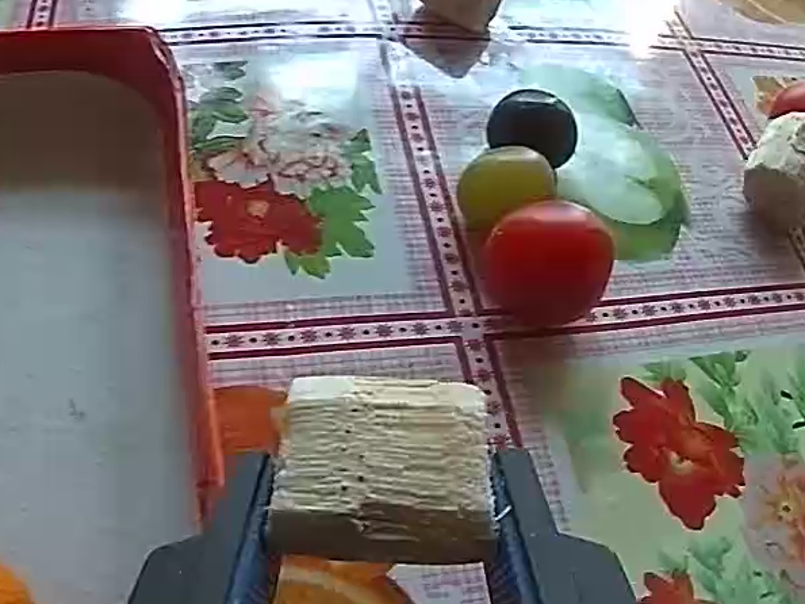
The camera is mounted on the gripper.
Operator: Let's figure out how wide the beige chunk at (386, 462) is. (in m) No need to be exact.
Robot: approx. 0.03 metres
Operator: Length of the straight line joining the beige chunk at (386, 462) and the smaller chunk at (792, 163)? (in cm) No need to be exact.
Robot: approx. 20 centimetres
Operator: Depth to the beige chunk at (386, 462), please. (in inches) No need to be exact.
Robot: approx. 4 inches
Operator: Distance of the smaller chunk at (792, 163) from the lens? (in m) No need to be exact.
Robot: approx. 0.24 metres
